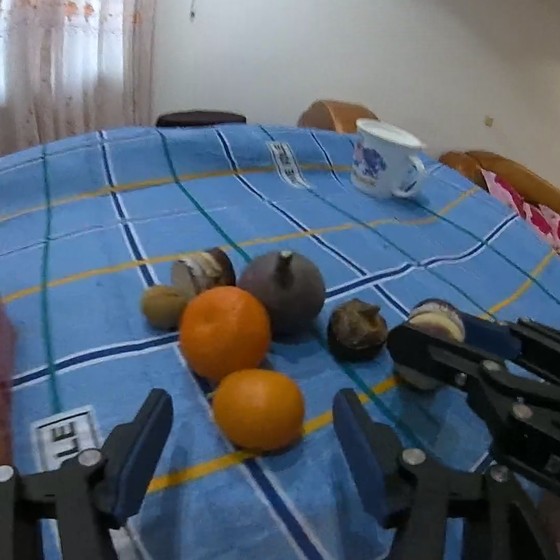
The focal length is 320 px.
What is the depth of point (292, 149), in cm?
40.3
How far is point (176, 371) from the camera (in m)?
0.162
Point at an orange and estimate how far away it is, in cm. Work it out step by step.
Pixel: (225, 326)
Endpoints: (180, 347), (267, 315)
Span in pixels = sqrt((267 - 180)^2 + (347 - 315)^2) = 93 px
Physical span ≈ 4.5 cm
Depth = focal length * physical span / span in pixels = 320 * 4.5 / 93 = 15.5 cm
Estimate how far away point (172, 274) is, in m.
0.191
